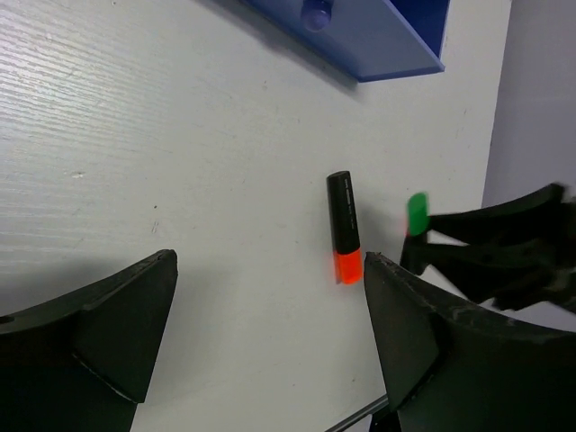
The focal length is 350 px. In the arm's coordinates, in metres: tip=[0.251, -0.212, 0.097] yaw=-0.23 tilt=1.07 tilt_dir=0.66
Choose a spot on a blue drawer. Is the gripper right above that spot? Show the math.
Blue drawer: at (376, 40)
Spot straight below the gripper: (164, 235)
Gap right in the picture: about 0.133 m
Gap up in the picture: about 0.128 m
Picture right, in the arm's axes = (cos(yaw), sin(yaw)) = (cos(-0.23), sin(-0.23)) = (0.974, -0.228)
Picture up, in the arm's axes = (-sin(yaw), cos(yaw)) = (0.228, 0.974)
Move = gap right * picture right + gap up * picture up = 0.133 * (0.974, -0.228) + 0.128 * (0.228, 0.974) = (0.159, 0.094) m
New position = tip + move = (0.251, -0.212) + (0.159, 0.094) = (0.410, -0.118) m
Distance to move = sqrt(0.159^2 + 0.094^2) = 0.185 m
Lined up (within 0.02 m)? 0.185 >= 0.02, so no
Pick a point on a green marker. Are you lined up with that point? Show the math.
Green marker: at (418, 220)
Spot straight below the gripper: (164, 235)
Gap right in the picture: about 0.222 m
Gap up in the picture: about -0.009 m (measured parallel to the ground, though from here the point appears above the landing spot)
Picture right, in the arm's axes = (cos(yaw), sin(yaw)) = (cos(-0.23), sin(-0.23)) = (0.974, -0.228)
Picture up, in the arm's axes = (-sin(yaw), cos(yaw)) = (0.228, 0.974)
Move = gap right * picture right + gap up * picture up = 0.222 * (0.974, -0.228) + (-0.009) * (0.228, 0.974) = (0.214, -0.059) m
New position = tip + move = (0.251, -0.212) + (0.214, -0.059) = (0.465, -0.271) m
Distance to move = sqrt(0.214^2 + (-0.059)^2) = 0.222 m
Lined up (within 0.02 m)? 0.222 >= 0.02, so no
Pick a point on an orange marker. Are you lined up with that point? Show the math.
Orange marker: at (343, 211)
Spot straight below the gripper: (164, 235)
Gap right in the picture: about 0.164 m
Gap up in the picture: about 0.000 m
Picture right, in the arm's axes = (cos(yaw), sin(yaw)) = (cos(-0.23), sin(-0.23)) = (0.974, -0.228)
Picture up, in the arm's axes = (-sin(yaw), cos(yaw)) = (0.228, 0.974)
Move = gap right * picture right + gap up * picture up = 0.164 * (0.974, -0.228) + 0.000 * (0.228, 0.974) = (0.160, -0.037) m
New position = tip + move = (0.251, -0.212) + (0.160, -0.037) = (0.411, -0.249) m
Distance to move = sqrt(0.160^2 + (-0.037)^2) = 0.164 m
Lined up (within 0.02 m)? 0.164 >= 0.02, so no
